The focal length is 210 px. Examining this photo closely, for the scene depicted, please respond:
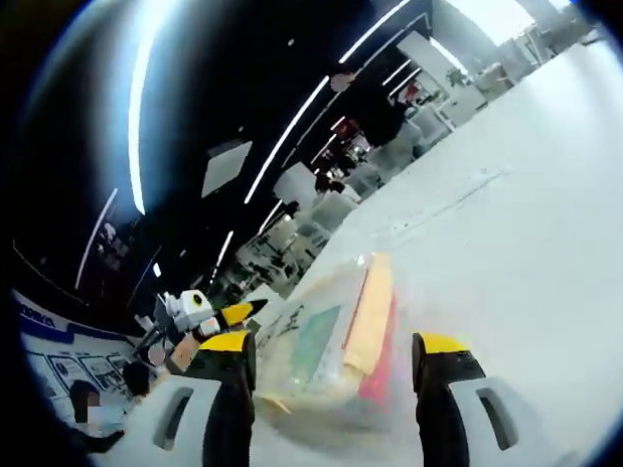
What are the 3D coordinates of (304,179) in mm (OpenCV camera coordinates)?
(-173, -1248, 4840)

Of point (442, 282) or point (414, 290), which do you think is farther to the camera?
point (414, 290)

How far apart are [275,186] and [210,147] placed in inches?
85.61

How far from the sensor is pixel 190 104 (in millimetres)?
1873

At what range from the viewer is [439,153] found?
2.019ft

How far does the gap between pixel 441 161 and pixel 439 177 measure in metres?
0.124

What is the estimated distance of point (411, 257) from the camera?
31.7 centimetres

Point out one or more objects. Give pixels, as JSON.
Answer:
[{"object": "container", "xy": [336, 347]}]

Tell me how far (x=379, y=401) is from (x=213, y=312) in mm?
307

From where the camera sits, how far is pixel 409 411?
117mm

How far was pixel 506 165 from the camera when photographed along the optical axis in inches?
9.10

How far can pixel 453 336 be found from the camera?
0.477 feet

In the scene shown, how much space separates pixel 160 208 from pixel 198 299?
3403mm

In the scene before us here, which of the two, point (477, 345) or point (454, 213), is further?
point (454, 213)

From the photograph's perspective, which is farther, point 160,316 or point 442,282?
point 160,316

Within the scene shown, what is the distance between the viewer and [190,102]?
1.846 m

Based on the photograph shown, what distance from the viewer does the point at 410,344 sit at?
0.602 ft

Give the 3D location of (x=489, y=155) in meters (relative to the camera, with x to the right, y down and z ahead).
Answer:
(0.360, -0.168, 0.302)
